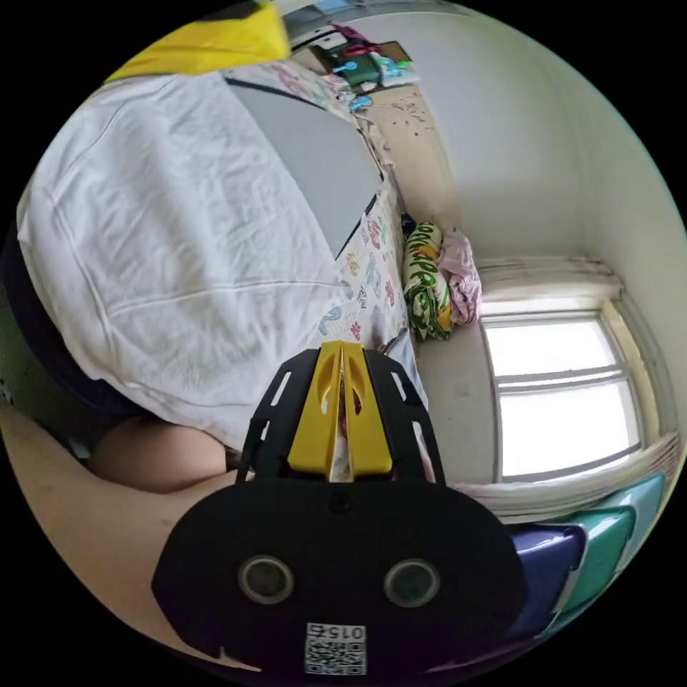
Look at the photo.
Q: Please report how much more distance separates the camera from the point at <493, 252> than from the point at <434, 262>. Answer in cm.
A: 54.3
Q: Let me know how far beyond the point at <193, 394> the point at <255, 228> sits along the viewing direction. Answer in cm.
A: 5.3
Q: Can you tell how far the point at <327, 296> is from the camera? Answer in cm.
A: 41.9
Q: Which has the larger distance to the camera, the point at <392, 186> or the point at <321, 246>?
A: point at <392, 186>
Q: Report the point-to-point distance between the point at <255, 228> and the point at <193, 394>. Answer in cm.
A: 24.7
